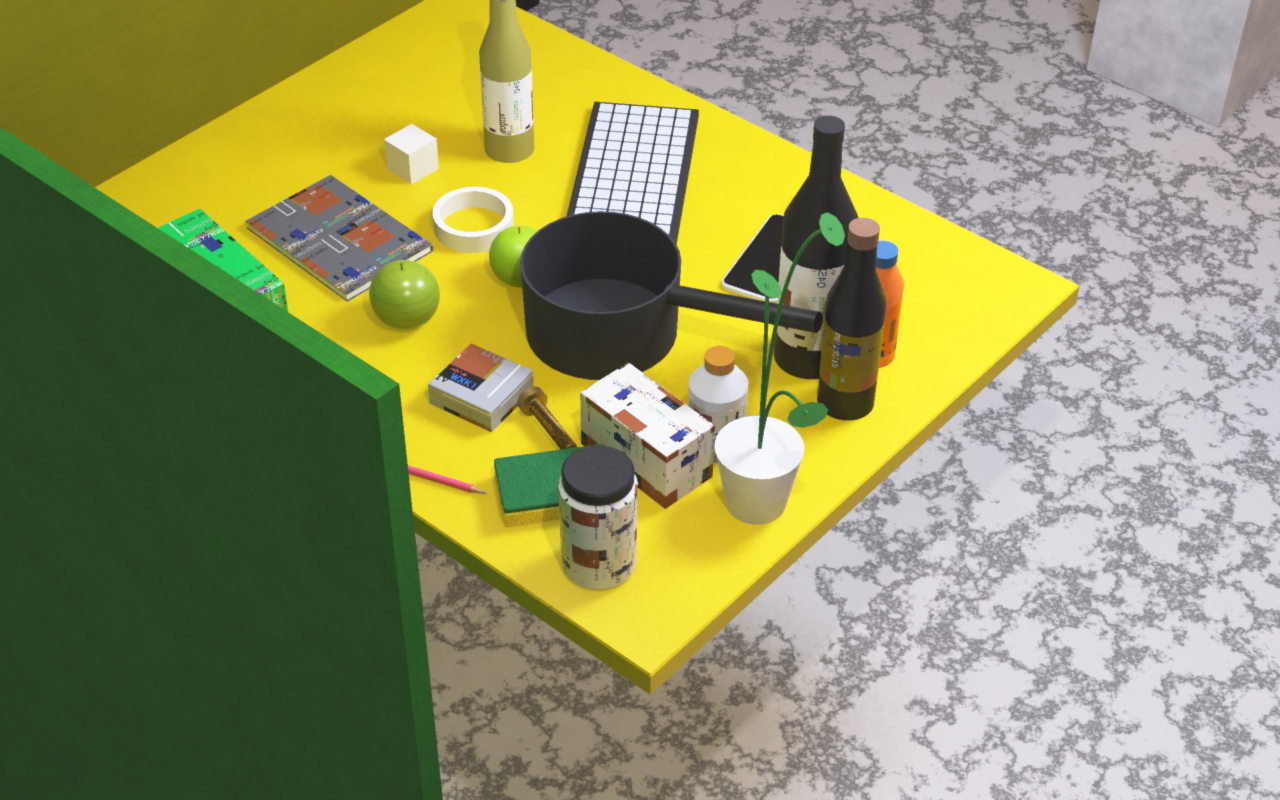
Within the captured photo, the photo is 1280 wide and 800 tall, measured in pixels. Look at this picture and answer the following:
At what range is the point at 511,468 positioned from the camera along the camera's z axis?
6.433 feet

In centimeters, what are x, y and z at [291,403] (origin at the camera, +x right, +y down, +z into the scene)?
(-23.6, 0.2, 134.3)

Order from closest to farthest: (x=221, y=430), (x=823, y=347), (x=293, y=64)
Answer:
1. (x=221, y=430)
2. (x=823, y=347)
3. (x=293, y=64)

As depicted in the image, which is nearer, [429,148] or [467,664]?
[429,148]

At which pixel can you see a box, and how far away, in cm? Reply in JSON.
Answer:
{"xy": [649, 433], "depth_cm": 193.0}

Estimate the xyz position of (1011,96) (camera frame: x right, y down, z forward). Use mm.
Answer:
(689, -563, 3677)

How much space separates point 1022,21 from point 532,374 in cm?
211.5

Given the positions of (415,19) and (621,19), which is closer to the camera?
(415,19)

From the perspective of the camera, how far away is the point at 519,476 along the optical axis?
6.407ft

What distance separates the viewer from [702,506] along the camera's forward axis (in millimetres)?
1961

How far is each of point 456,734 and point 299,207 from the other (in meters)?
0.752

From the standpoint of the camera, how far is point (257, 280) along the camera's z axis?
2.107 meters

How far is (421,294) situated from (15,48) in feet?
1.707

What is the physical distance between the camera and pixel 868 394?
2035 millimetres

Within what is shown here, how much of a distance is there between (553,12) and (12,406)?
232.7cm

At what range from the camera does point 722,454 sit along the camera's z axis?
1904 millimetres

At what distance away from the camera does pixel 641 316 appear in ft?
6.706

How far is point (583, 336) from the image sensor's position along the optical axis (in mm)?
2051

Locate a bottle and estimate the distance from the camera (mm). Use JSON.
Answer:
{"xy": [853, 328], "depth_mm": 1964}
